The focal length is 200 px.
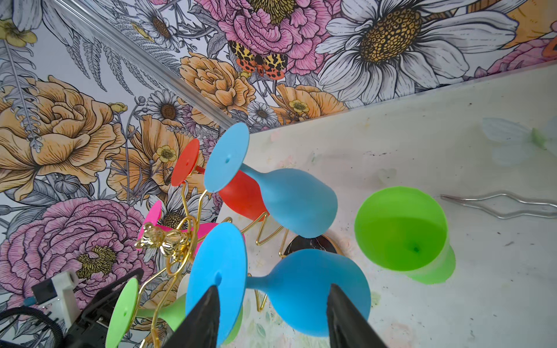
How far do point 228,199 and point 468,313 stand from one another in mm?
365

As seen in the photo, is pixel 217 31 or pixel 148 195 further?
pixel 148 195

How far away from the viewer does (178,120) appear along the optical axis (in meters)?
0.73

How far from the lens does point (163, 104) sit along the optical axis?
0.69 m

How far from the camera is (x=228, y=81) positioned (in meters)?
0.62

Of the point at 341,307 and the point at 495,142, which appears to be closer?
the point at 341,307

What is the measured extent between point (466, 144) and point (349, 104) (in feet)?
0.90

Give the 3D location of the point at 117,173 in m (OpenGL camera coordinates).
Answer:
(-0.491, 0.032, -0.618)

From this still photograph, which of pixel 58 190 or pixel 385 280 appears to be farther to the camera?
pixel 58 190

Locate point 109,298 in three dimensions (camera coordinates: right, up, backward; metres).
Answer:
(-0.278, -0.182, -0.331)

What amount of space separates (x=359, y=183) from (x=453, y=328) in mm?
248

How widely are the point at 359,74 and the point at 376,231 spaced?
35.6 cm

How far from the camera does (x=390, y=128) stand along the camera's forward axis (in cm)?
41.9

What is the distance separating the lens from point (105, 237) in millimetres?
606

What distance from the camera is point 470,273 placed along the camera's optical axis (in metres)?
0.26

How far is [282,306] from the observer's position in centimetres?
15.2

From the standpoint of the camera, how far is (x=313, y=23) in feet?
1.23
